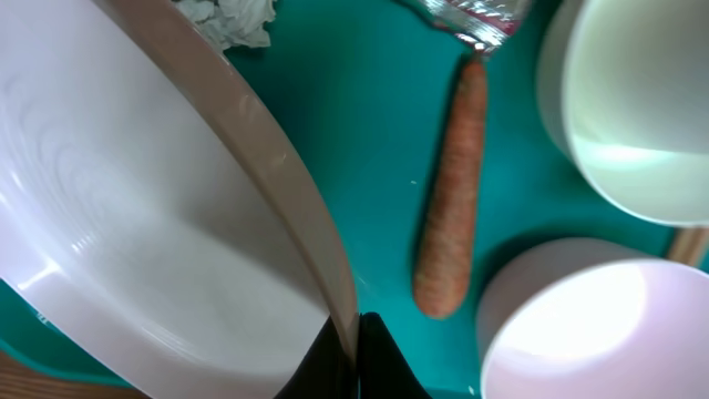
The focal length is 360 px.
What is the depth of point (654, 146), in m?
0.14
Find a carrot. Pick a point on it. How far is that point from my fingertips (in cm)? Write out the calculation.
Where the fingertips would meet: at (352, 328), depth: about 9.5 cm
Carrot: at (444, 267), depth: about 17.3 cm
Ahead = object depth - fingertip depth = 17.3 - 9.5 = 7.8 cm
Right of the fingertips: about 4.4 cm
Down from the fingertips: about -0.1 cm
Straight-line distance = sqrt(ahead^2 + right^2 + down^2) = sqrt(7.8^2 + 4.4^2 + (-0.1)^2) = 9.0 cm
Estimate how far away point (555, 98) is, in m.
0.15
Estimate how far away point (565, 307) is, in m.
0.20
